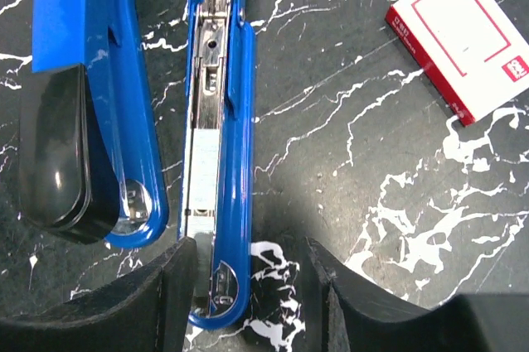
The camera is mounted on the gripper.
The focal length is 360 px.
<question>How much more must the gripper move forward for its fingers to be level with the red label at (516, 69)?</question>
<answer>6.6 centimeters</answer>
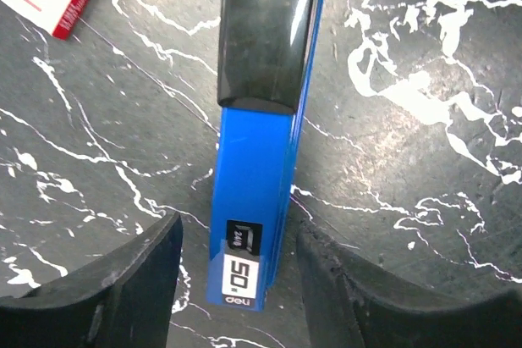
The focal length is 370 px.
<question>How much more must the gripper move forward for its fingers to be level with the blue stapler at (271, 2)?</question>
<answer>1.7 centimeters</answer>
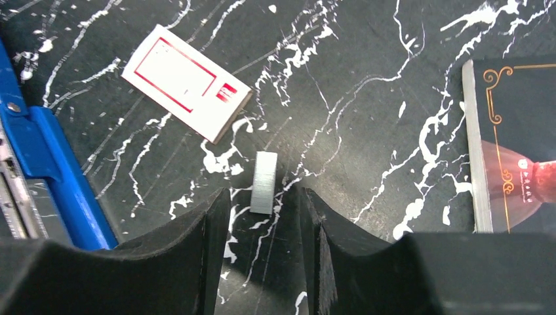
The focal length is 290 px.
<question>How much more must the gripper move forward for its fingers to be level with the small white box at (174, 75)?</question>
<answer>6.3 centimeters</answer>
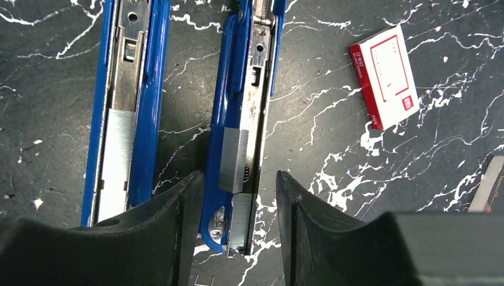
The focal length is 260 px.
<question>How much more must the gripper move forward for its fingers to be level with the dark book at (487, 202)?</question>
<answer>3.3 centimeters</answer>
